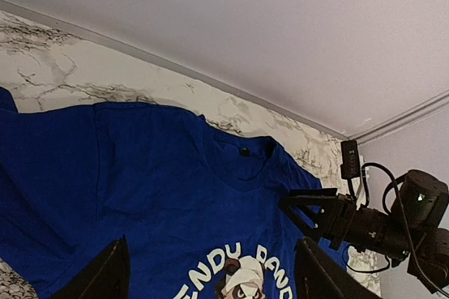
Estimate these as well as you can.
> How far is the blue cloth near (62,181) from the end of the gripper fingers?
roughly 18.1 centimeters
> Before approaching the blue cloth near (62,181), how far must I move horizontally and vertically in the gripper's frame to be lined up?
left: 13.3 centimeters, down: 6.0 centimeters
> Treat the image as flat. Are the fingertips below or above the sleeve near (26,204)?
below
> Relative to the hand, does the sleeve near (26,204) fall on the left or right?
left
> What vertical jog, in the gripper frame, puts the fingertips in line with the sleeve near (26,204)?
down: 6.5 centimeters
